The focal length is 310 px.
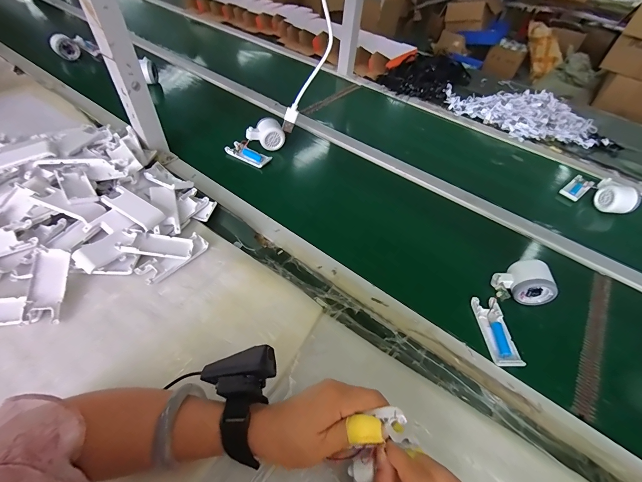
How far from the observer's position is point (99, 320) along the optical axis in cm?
41.6

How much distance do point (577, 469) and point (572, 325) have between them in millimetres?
217

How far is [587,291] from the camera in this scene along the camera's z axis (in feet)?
1.70

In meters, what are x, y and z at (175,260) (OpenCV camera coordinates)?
(-0.223, 0.031, 0.472)

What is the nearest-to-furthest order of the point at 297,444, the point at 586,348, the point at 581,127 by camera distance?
the point at 297,444, the point at 586,348, the point at 581,127

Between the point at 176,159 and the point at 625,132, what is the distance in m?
1.31

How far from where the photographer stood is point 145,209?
0.48 metres

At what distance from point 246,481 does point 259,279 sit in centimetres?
24.1

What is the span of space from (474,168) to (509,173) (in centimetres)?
8.1

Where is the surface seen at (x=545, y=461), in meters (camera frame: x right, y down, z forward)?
(0.249, 0.245, 0.333)

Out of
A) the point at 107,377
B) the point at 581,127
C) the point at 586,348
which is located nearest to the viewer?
the point at 107,377

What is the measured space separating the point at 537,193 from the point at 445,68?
2.068 ft

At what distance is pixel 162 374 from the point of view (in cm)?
37.4

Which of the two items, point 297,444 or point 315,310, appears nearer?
point 297,444

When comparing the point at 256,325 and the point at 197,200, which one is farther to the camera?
the point at 197,200

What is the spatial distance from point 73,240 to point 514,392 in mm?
659

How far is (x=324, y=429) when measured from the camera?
0.26 meters

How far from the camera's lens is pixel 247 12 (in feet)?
4.22

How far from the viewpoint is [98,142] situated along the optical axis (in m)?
0.60

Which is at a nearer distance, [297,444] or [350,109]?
[297,444]

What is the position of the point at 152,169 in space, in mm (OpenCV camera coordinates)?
(-317, -135, 582)

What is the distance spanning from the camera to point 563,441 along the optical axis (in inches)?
14.09

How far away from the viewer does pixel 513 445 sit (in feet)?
1.13
